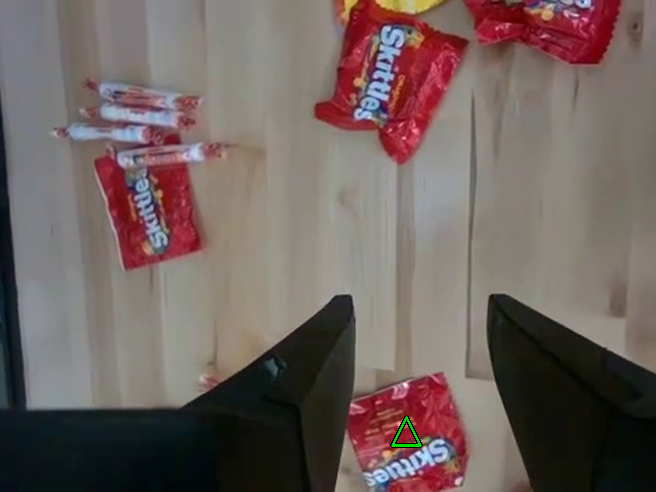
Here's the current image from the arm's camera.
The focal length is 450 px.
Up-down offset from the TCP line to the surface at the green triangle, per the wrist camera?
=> Down: 15.1 cm
